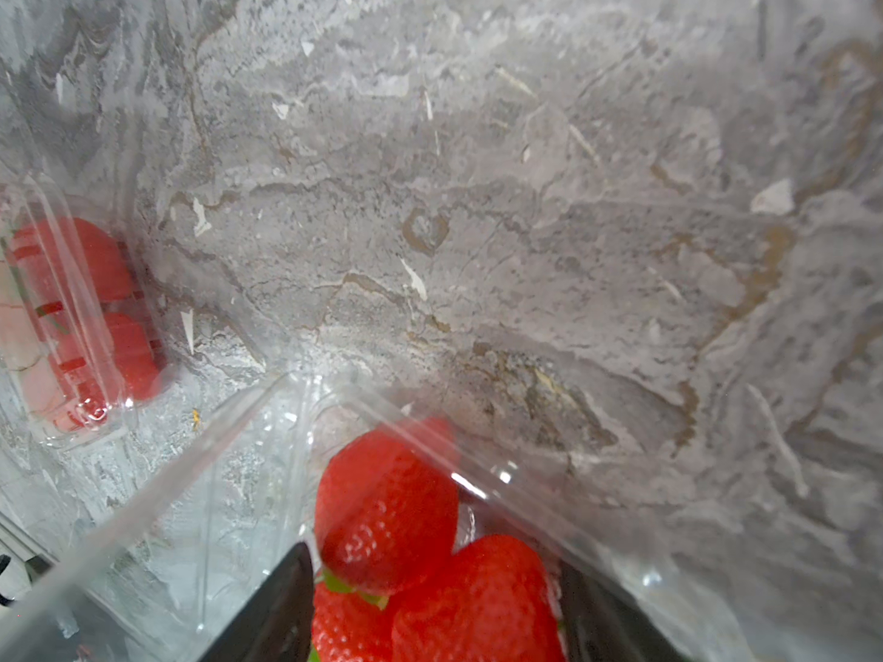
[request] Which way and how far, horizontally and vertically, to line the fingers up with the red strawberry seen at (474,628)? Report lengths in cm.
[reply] right by 0.6 / down by 0.2
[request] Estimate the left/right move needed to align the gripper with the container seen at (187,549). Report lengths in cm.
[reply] left by 14.7
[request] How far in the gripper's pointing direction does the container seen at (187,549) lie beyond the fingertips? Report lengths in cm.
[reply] 9.4
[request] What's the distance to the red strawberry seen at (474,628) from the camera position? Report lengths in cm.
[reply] 8.5
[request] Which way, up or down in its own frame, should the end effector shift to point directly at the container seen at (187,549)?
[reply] down
